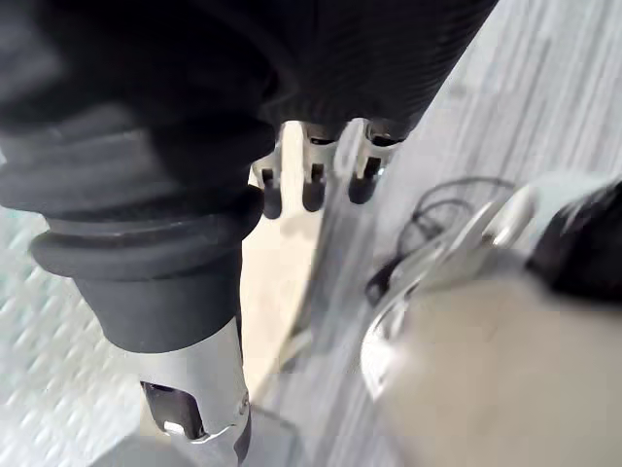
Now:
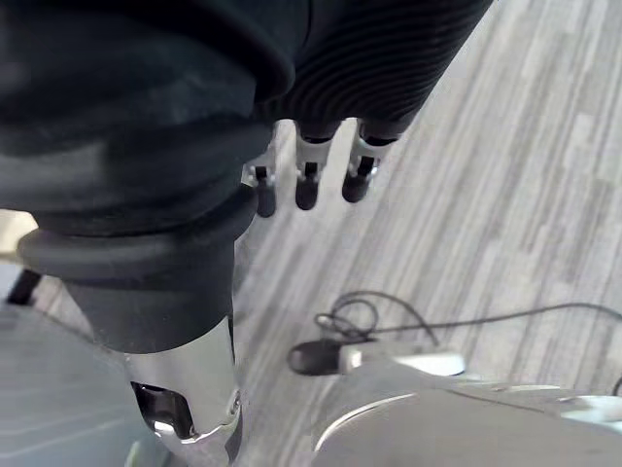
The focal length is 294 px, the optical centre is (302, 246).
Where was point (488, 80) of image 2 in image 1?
[587, 42]
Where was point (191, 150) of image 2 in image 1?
on the gripper
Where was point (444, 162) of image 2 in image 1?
[536, 157]
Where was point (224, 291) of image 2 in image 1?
on the gripper
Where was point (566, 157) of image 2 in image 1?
out of view
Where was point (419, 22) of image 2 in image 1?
on the gripper
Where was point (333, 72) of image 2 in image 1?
on the gripper
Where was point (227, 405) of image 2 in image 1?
on the gripper
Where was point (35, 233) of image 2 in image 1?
on the gripper
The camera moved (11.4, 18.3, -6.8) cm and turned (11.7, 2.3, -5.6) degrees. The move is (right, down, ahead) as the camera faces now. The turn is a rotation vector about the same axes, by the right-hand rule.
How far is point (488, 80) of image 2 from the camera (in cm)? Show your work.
Match in image 1: (587, 42)
Lens distortion: too large to triangulate
Depth ≈ 71.4 cm
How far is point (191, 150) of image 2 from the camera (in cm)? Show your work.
Match in image 1: it moves with the camera, so can't triangulate
Depth ≈ 4.4 cm
